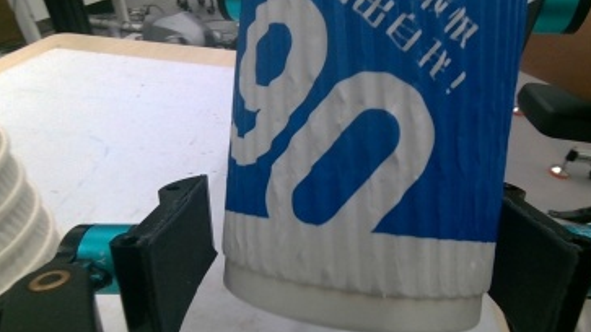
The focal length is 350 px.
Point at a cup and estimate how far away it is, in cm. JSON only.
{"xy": [375, 77], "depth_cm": 6.5}
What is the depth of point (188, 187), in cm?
9.3
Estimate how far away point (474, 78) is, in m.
0.067
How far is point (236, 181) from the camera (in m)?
0.078
